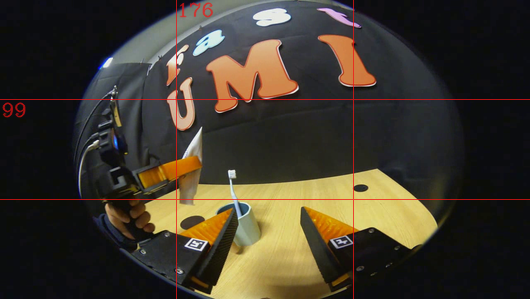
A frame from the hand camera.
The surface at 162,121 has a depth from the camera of 63.3 centimetres.
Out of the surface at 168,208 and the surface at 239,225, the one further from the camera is the surface at 168,208.
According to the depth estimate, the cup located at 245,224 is 19.9 centimetres from the camera.
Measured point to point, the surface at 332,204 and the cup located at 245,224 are 22.0 centimetres apart.
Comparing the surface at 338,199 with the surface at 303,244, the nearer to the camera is the surface at 303,244.
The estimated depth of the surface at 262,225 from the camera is 26.8 centimetres.
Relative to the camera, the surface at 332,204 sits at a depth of 28.1 centimetres.
